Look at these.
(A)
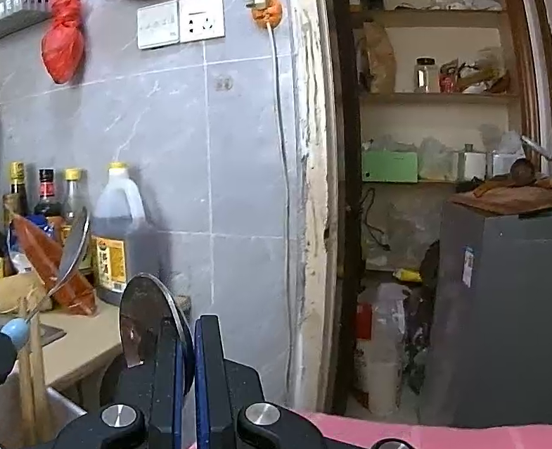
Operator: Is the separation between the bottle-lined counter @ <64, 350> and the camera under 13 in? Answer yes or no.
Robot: No
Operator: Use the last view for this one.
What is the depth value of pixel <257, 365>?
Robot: 30.2 in
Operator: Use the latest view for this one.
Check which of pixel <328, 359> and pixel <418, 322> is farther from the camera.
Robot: Pixel <418, 322>
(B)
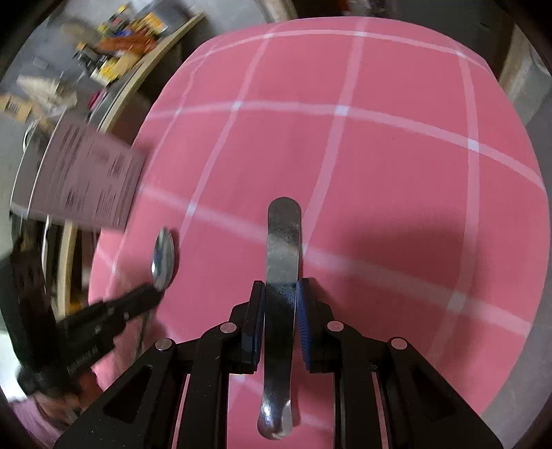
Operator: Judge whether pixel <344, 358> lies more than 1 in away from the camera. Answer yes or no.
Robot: Yes
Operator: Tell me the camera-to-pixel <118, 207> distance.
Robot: 7.4 in
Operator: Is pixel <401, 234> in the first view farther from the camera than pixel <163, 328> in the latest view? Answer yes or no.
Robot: Yes
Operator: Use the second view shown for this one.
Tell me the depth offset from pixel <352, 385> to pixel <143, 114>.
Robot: 17.0 in
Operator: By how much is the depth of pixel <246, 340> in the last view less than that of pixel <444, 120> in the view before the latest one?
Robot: 71.9 in
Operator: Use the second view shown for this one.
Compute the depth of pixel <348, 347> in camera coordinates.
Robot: 2.5 in
